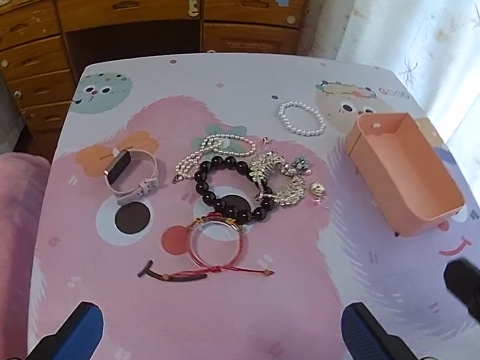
**Question:** Moving the pale pink watch away from the photo's centre by pushing: which side is the pusher on, right or left?
**Answer:** right

**Question:** Moving the pale pink watch away from the photo's centre by pulling: which side is the puller on, left or right?
**Answer:** left

